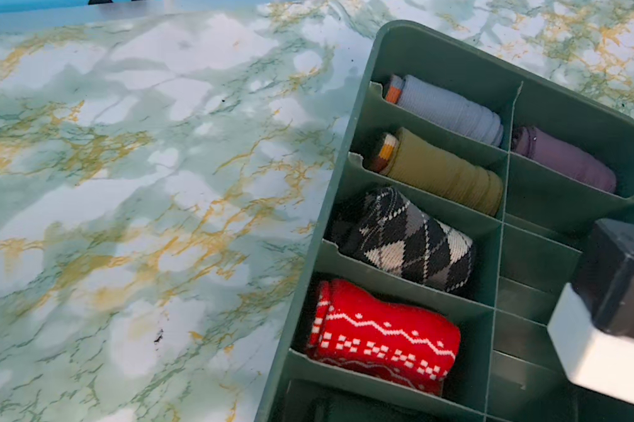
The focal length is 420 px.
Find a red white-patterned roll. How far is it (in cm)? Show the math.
Position in the image: (382, 338)
Edges: (312, 314), (454, 364)
Size in pixels = √((454 − 312)² + (364 − 314)²) = 151 px
Physical size ≈ 8.9 cm
Distance from the camera = focal length × physical size / size in pixels = 420 × 8.9 / 151 = 24.8 cm
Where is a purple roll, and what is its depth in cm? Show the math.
Position in the image: (565, 159)
Edges: (512, 133), (617, 183)
Size in pixels = √((617 − 512)² + (183 − 133)²) = 116 px
Physical size ≈ 9.4 cm
Distance from the camera = focal length × physical size / size in pixels = 420 × 9.4 / 116 = 34.0 cm
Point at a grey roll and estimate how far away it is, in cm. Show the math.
Position in the image: (448, 110)
Edges: (386, 83), (502, 133)
Size in pixels = √((502 − 386)² + (133 − 83)²) = 126 px
Physical size ≈ 9.6 cm
Distance from the camera = focal length × physical size / size in pixels = 420 × 9.6 / 126 = 32.0 cm
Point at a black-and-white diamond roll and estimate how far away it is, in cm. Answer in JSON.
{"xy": [409, 241], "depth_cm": 26.0}
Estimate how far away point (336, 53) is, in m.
0.399
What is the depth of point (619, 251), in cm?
12.6
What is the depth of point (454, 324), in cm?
27.2
